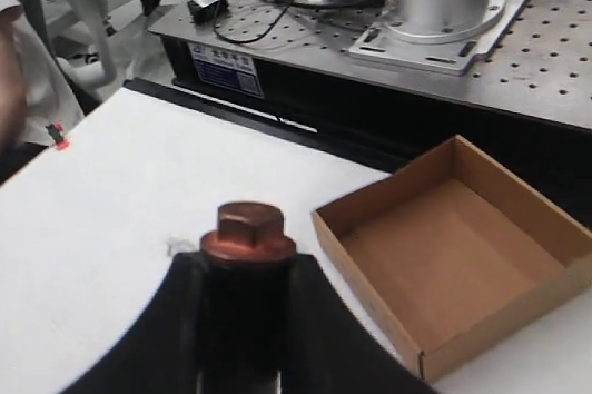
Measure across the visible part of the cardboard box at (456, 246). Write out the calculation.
Physical size ≈ 15.4 cm
Opposite edges: (362, 304), (541, 195)
Apparent size = √((541 − 362)² + (304 − 195)²) = 210 px
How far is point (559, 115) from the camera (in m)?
0.45
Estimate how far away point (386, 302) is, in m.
0.43
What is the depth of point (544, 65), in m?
0.50
